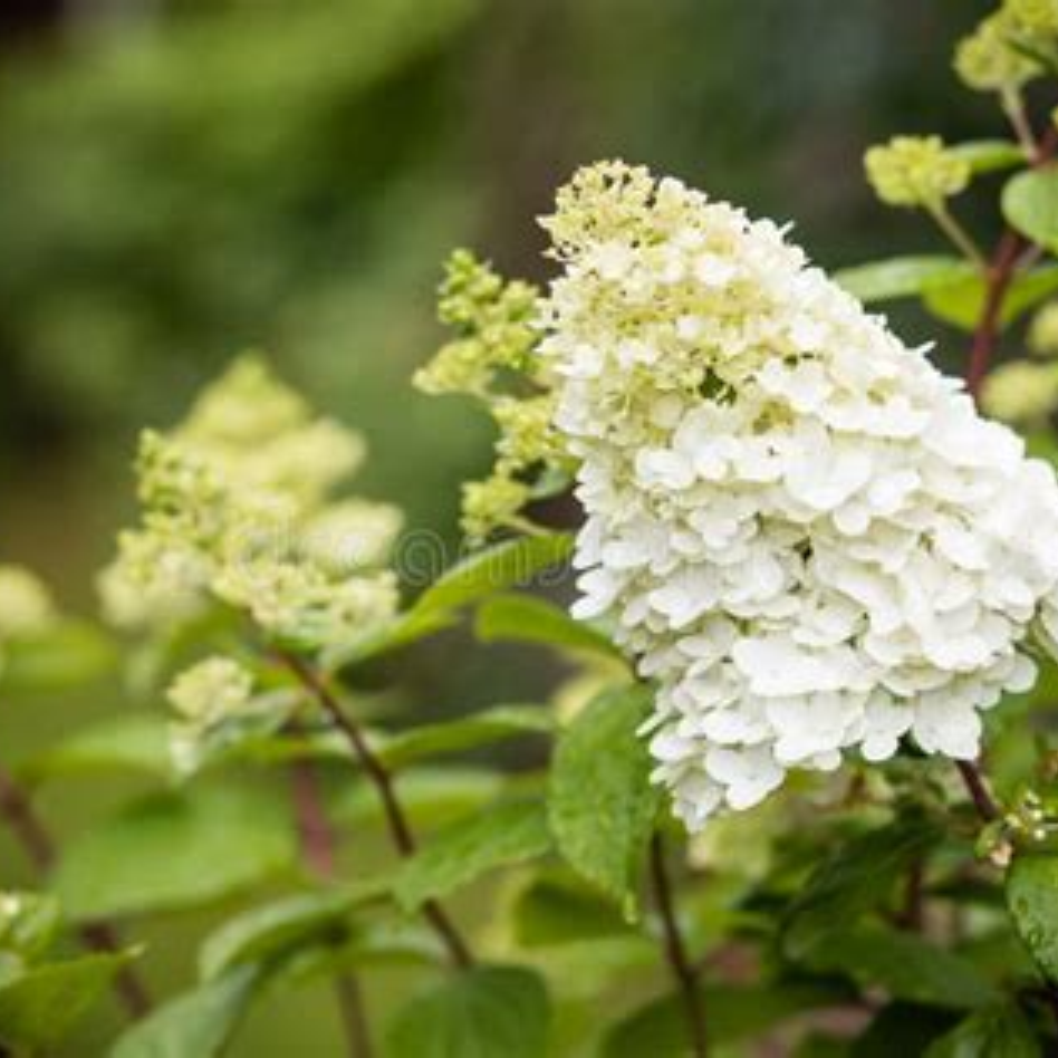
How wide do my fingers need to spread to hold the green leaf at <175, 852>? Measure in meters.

0.044m

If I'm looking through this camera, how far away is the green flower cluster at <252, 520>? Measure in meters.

0.754m

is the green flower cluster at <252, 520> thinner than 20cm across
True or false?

True

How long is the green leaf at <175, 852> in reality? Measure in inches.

3.6in

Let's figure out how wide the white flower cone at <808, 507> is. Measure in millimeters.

130mm

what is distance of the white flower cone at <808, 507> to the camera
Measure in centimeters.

62.9cm

